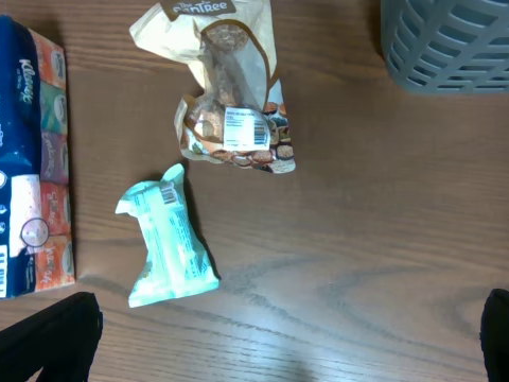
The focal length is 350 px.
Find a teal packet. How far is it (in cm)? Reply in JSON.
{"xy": [177, 276], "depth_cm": 32.7}
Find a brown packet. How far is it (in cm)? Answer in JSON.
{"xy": [212, 35], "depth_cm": 33.0}
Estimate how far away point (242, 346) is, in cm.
34.6
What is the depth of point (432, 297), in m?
0.330
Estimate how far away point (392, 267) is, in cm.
33.6
